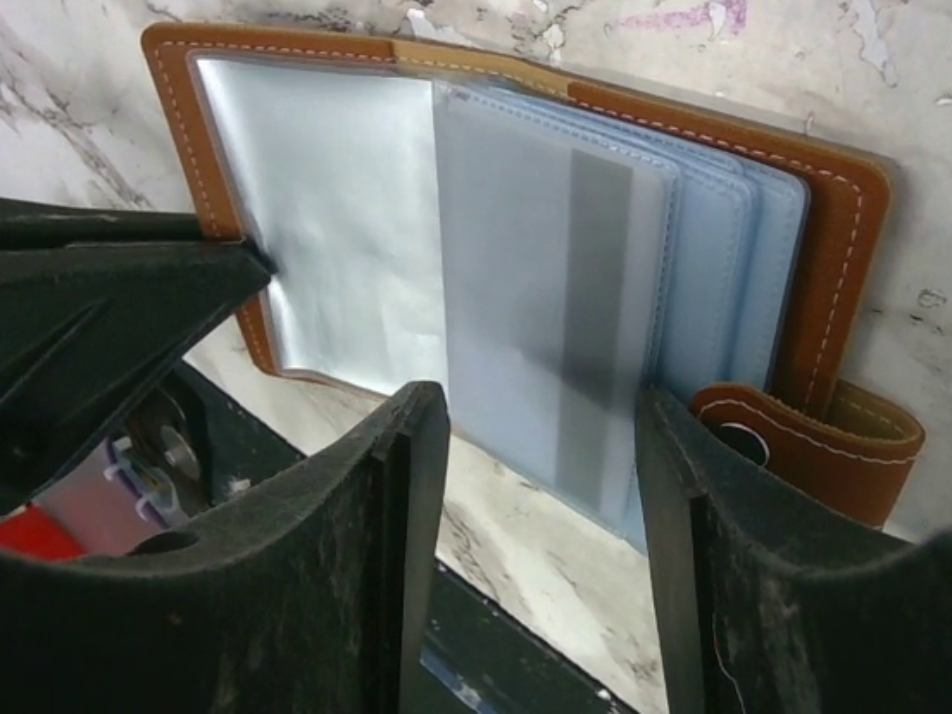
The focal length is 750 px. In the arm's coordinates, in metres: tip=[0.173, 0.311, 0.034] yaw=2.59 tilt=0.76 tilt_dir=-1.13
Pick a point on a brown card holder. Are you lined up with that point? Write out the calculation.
Brown card holder: pixel (842, 438)
Going straight down, the gripper lands at: (573, 374)
Gap right in the image ≈ 0.056 m
Gap up in the image ≈ 0.011 m, ignoring height (the point only appears below the landing spot because of the viewpoint)
Image right, in the arm's axes = (cos(yaw), sin(yaw)) = (cos(2.59), sin(2.59)) = (-0.852, 0.524)
Image up, in the arm's axes = (-sin(yaw), cos(yaw)) = (-0.524, -0.852)
Move = gap right · image right + gap up · image up = 0.056 · (-0.852, 0.524) + 0.011 · (-0.524, -0.852) = (-0.053, 0.020) m
Target = tip + move = (0.173, 0.311) + (-0.053, 0.020) = (0.120, 0.331) m
Distance to move = √((-0.053)² + 0.020²) = 0.057 m
Lined up (within 0.02 m)? 0.057 ≥ 0.02, so no
